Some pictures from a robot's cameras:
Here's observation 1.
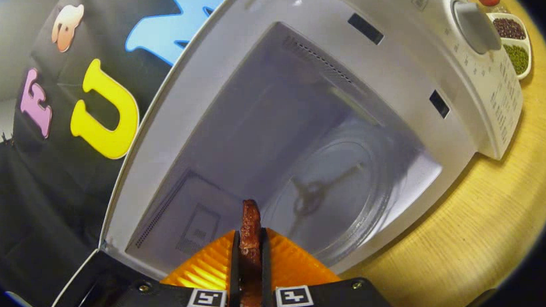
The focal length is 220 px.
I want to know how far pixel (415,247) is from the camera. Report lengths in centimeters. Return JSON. {"answer_cm": 15.9}
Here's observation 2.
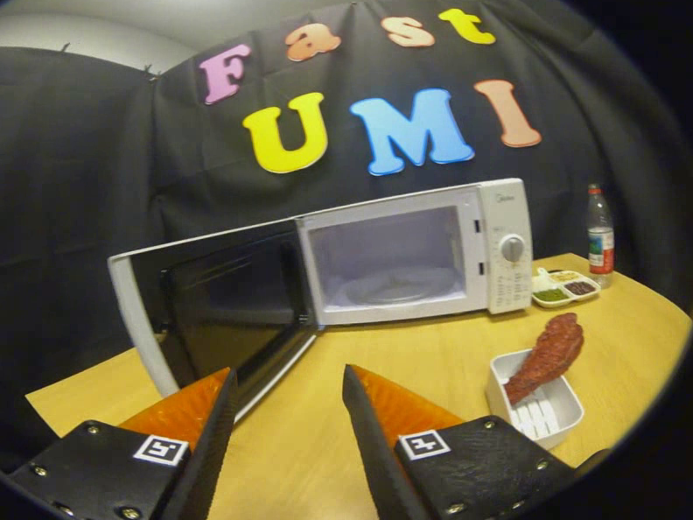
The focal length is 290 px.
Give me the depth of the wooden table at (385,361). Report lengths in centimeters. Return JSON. {"answer_cm": 41.6}
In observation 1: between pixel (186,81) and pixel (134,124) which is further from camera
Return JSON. {"answer": "pixel (134,124)"}
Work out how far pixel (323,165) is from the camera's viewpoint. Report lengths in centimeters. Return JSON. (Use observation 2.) {"answer_cm": 91.5}
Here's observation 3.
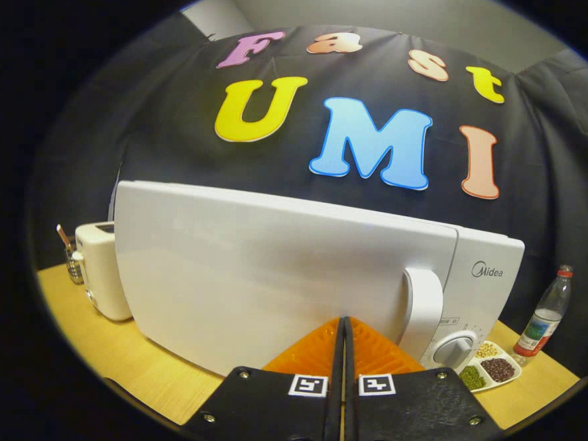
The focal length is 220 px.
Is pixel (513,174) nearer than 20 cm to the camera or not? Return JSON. {"answer": false}
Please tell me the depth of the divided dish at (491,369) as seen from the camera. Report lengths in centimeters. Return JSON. {"answer_cm": 13.1}
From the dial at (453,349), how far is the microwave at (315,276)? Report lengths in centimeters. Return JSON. {"answer_cm": 12.7}
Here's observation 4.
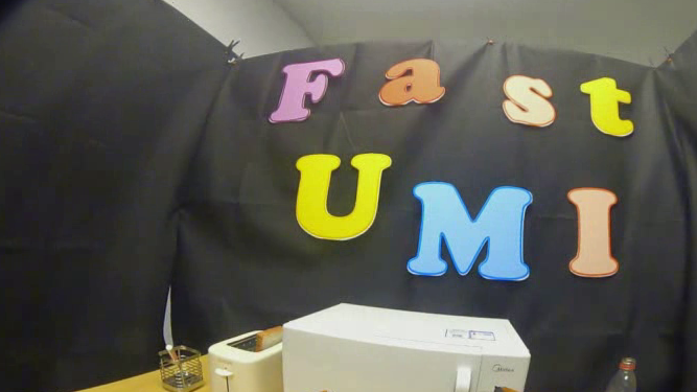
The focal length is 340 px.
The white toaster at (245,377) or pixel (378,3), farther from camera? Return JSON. {"answer": "pixel (378,3)"}
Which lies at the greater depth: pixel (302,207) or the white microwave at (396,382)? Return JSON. {"answer": "pixel (302,207)"}
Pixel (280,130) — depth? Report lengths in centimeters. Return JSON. {"answer_cm": 123.6}
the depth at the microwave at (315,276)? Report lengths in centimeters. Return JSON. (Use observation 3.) {"answer_cm": 13.0}
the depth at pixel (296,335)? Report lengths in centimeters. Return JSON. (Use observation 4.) {"answer_cm": 51.6}
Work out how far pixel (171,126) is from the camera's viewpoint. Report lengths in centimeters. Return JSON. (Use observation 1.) {"answer_cm": 11.3}
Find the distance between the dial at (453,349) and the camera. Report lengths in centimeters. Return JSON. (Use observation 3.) {"answer_cm": 10.1}
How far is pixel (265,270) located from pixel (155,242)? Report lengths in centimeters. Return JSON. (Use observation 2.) {"answer_cm": 85.9}
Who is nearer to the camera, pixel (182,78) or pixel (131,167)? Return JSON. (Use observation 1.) {"answer": "pixel (182,78)"}
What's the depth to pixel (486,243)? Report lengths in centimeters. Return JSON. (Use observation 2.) {"answer_cm": 41.5}
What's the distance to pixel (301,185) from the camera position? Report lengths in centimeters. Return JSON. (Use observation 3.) {"answer_cm": 61.8}
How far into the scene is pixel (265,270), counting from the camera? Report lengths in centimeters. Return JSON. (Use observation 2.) {"answer_cm": 39.7}
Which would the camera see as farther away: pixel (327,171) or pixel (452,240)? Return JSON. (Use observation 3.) {"answer": "pixel (327,171)"}
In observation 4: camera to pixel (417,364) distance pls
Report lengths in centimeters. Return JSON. {"answer_cm": 43.9}
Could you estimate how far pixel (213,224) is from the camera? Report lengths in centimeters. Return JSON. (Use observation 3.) {"answer_cm": 14.6}
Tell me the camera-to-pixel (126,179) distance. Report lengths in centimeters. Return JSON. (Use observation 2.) {"answer_cm": 84.4}
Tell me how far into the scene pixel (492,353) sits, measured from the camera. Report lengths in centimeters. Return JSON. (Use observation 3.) {"answer_cm": 16.7}
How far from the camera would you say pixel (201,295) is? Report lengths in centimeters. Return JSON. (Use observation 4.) {"answer_cm": 109.9}
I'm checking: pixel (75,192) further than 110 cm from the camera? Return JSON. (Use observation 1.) {"answer": false}
